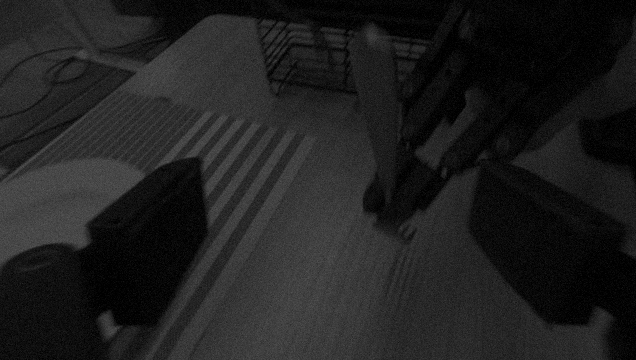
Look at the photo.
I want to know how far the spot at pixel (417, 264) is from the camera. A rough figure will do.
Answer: 26 cm
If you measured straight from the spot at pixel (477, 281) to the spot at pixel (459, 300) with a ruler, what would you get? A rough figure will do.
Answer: 2 cm
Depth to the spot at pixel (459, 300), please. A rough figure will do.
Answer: 24 cm
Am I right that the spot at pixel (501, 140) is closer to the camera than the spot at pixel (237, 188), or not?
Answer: Yes
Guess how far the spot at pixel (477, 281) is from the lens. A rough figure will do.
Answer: 25 cm
